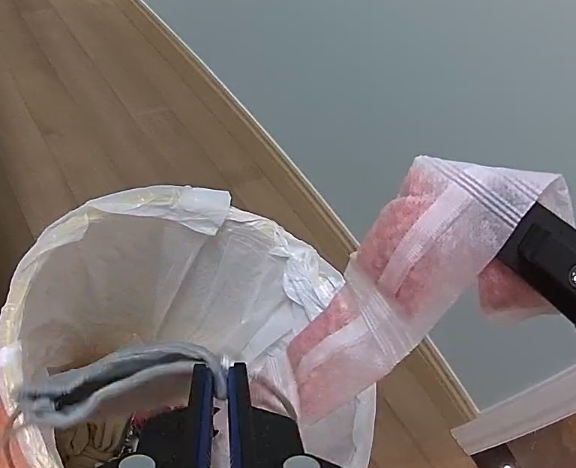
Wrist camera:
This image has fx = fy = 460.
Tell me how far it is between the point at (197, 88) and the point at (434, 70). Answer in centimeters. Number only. 69.9
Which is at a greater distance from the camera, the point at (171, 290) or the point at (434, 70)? point at (434, 70)
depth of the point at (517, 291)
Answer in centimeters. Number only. 11.3
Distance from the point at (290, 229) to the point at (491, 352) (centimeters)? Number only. 53.4
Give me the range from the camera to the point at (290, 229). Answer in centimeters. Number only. 108.6
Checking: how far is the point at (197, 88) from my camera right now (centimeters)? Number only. 124.0
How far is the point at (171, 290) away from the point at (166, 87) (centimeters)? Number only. 96.7
